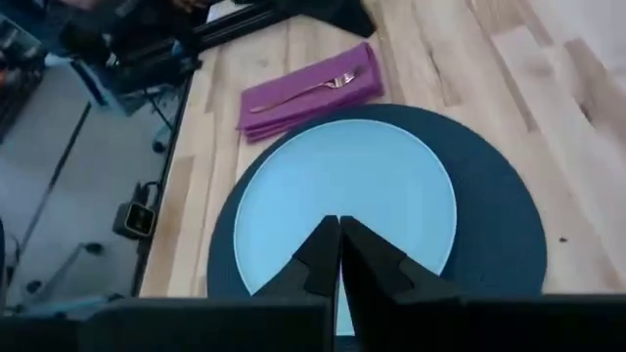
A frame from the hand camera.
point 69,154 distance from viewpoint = 7ft
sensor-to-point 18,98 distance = 8ft
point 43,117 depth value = 9ft
